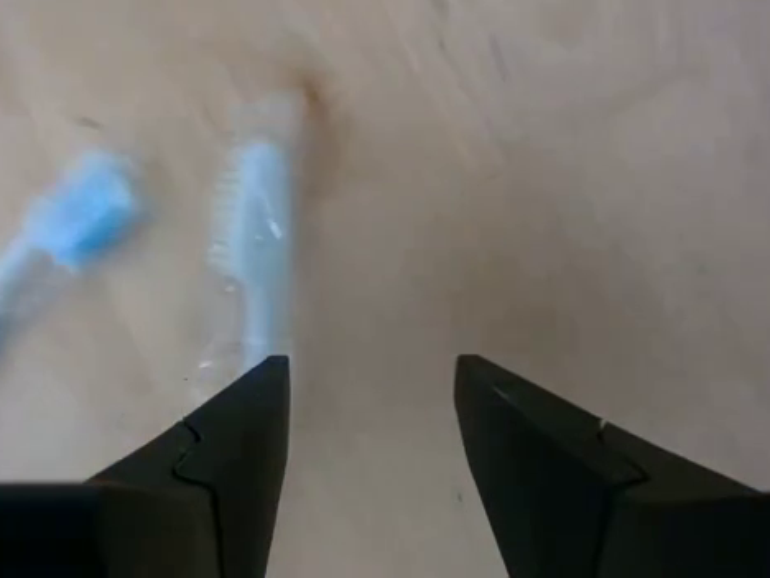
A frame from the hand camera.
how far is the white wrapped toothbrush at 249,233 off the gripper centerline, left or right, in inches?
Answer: left: 1.1 in
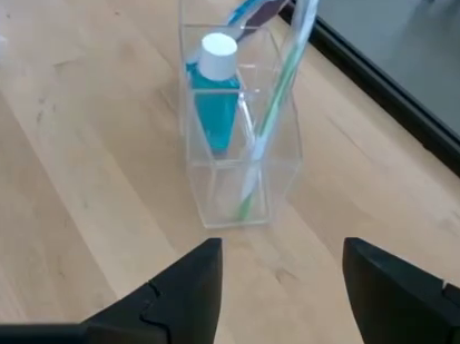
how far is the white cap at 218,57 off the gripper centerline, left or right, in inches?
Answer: left: 1.1 in
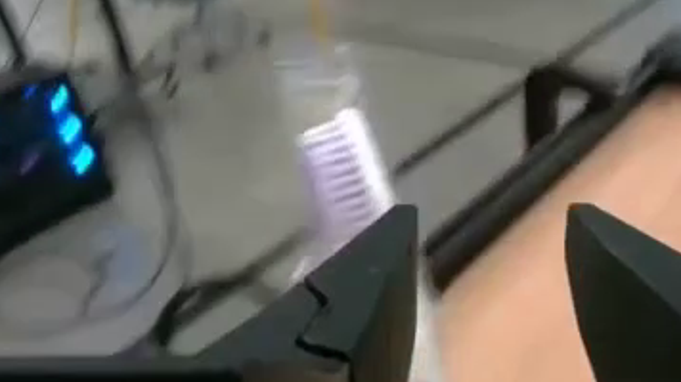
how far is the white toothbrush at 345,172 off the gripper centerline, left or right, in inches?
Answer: left: 1.1 in
